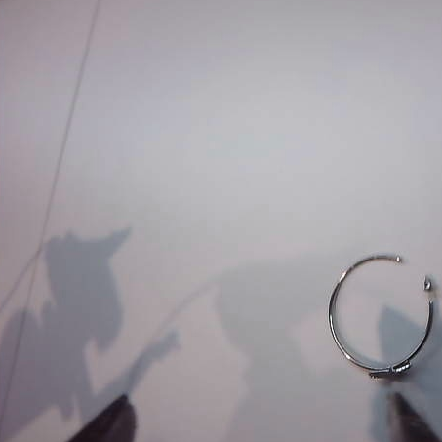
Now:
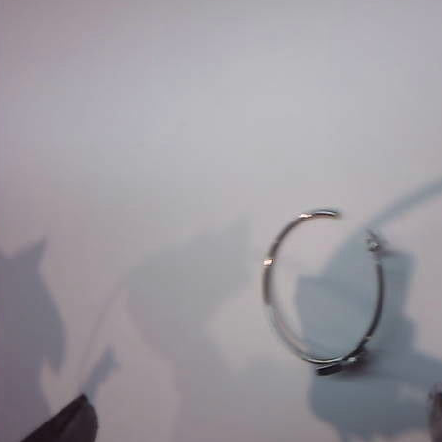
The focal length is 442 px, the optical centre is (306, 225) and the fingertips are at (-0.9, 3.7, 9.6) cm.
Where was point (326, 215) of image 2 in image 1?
[392, 258]
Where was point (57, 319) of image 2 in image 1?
[119, 303]
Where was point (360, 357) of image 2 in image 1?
[404, 369]
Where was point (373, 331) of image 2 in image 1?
[418, 351]
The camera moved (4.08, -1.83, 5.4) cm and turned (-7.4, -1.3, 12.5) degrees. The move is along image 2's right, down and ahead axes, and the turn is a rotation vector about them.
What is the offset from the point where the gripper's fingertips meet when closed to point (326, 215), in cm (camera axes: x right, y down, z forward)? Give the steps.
In image 1: (392, 258)
Lens distortion: small
Corrected for the turn = (392, 258) rotated by (7.4, 1.3, -12.5) degrees = (401, 181)
Disparity in x = 401 - 326 = 75 px
Pixels from centre = 401 - 306 = 95 px
Depth = (focal length * move right - pixels from centre * move ahead) / disparity = (442 * 4.08 - 95 * 5.4) / 75 = (1803.36 - 513) / 75 = 1290.36 / 75 = 17.2 cm
Right of the camera = (x - centre x) * depth / focal length = (326 - 306) * 17.2 / 442 = 0.8 cm
Down from the camera = (y - centre y) * depth / focal length = (215 - 225) * 17.2 / 442 = -0.4 cm
From the fingertips = (right, down, depth) - fingertips = (0.8, -0.4, 17.2) - (-0.9, 3.7, 9.6) = (1.7, -4.1, 7.6) cm
Is that point where the fingertips would close? no
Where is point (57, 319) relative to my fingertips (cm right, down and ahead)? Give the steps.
In image 1: (119, 303)
Lens distortion: small
Corrected for the turn = (119, 303) rotated by (7.4, 1.3, -12.5) degrees = (149, 281)
Disparity in x = 149 - 57 = 92 px
Pixels from centre = 149 - 306 = -157 px
Depth = (focal length * move right - pixels from centre * move ahead) / disparity = (442 * 4.08 - (-157) * 5.4) / 92 = (1803.36 - (-847.8)) / 92 = 2651.16 / 92 = 28.8 cm
Right of the camera: about -16.1 cm
Down from the camera: about 6.0 cm
From the fingertips = (right, down, depth) - fingertips = (-16.1, 6.0, 28.8) - (-0.9, 3.7, 9.6) = (-15.2, 2.3, 19.2) cm
Is that point where the fingertips would close? no
